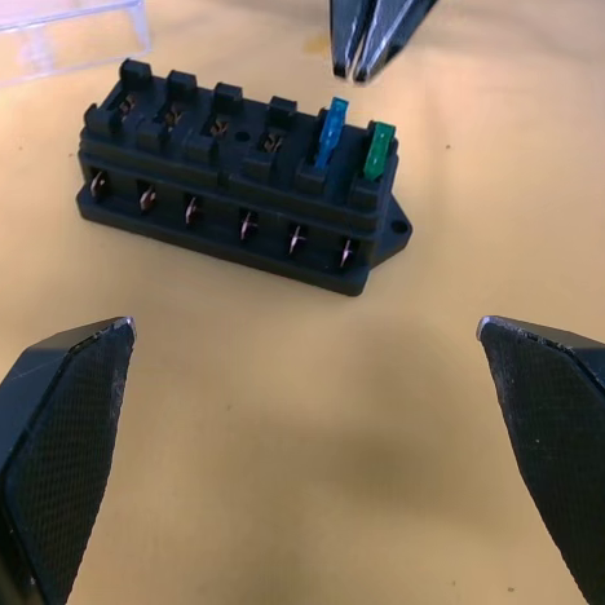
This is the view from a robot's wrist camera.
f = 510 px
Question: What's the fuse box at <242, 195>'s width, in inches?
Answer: 2.0 inches

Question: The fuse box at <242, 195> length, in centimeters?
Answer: 10.2 centimeters

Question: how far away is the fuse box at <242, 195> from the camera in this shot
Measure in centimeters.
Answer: 14.9 centimeters

